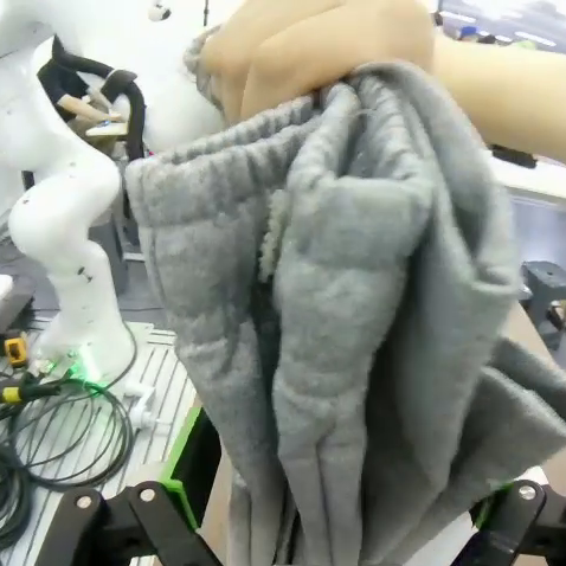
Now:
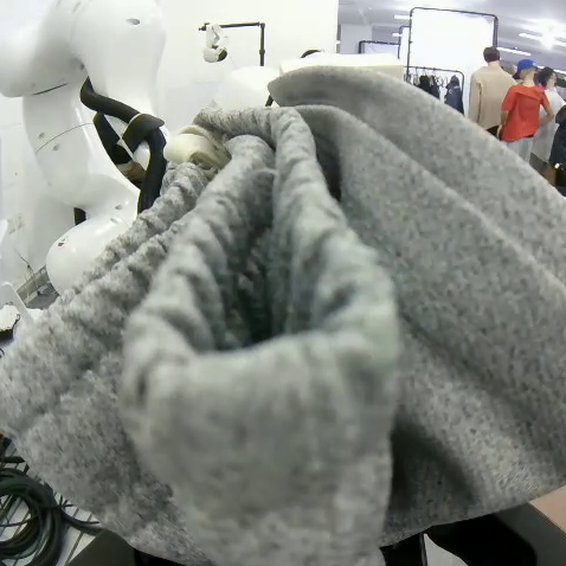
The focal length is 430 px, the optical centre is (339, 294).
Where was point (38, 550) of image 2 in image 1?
[9, 512]
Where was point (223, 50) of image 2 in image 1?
[167, 9]
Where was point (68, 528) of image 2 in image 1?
[36, 488]
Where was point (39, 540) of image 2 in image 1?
[9, 502]
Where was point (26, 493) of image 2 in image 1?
out of view
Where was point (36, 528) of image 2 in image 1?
[4, 491]
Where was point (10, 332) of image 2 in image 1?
out of view
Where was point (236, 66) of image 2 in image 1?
[180, 26]
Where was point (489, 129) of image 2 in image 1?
hidden
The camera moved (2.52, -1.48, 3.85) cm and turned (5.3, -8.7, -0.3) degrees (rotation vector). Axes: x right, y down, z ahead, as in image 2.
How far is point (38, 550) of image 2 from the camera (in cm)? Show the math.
In image 1: (9, 512)
Lens distortion: too large to triangulate
Depth by eye ~ 45.8 cm
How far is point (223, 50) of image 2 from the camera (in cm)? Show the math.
In image 1: (167, 9)
Lens distortion: too large to triangulate
Depth by eye ~ 206.3 cm
